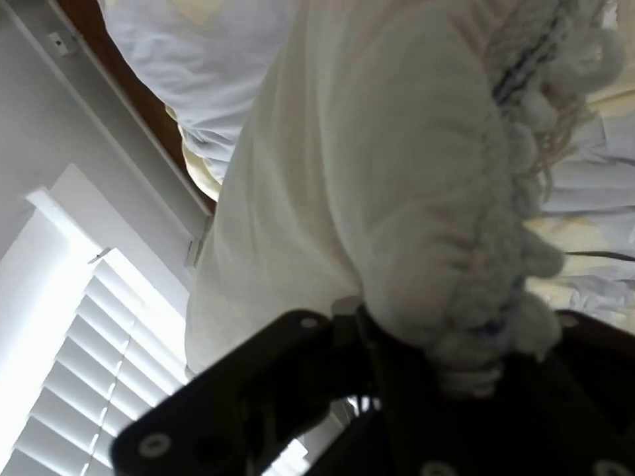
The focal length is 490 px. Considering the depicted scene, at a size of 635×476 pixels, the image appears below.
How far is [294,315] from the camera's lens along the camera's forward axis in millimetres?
123

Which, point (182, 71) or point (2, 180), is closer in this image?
point (182, 71)

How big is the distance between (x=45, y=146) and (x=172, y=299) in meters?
0.400

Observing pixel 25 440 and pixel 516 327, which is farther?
pixel 25 440

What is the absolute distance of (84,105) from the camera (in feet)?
3.874

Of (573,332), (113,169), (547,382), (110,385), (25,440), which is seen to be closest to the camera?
(547,382)

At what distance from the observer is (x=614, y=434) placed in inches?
3.01

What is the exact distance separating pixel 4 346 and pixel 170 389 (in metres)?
0.323

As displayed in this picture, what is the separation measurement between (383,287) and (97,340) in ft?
2.566

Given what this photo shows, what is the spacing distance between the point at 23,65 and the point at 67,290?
0.558 metres

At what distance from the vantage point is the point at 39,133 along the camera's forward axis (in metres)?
0.973

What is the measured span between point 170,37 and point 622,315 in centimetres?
93.8

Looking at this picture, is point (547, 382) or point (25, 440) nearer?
point (547, 382)

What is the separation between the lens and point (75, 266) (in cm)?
81.7

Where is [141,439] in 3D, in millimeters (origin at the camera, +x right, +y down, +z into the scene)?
(-30, 35, 83)

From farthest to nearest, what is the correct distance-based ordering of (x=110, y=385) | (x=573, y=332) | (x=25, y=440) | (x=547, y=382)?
(x=110, y=385)
(x=25, y=440)
(x=573, y=332)
(x=547, y=382)

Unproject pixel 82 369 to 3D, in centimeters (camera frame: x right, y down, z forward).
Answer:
(-35.4, 19.9, 72.6)

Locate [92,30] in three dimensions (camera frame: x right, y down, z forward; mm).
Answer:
(-559, -517, 1205)

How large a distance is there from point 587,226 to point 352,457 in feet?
2.708

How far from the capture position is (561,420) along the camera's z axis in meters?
0.080

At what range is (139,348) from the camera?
863 millimetres

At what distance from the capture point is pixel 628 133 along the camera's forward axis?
60.7cm

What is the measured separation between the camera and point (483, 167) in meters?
0.103
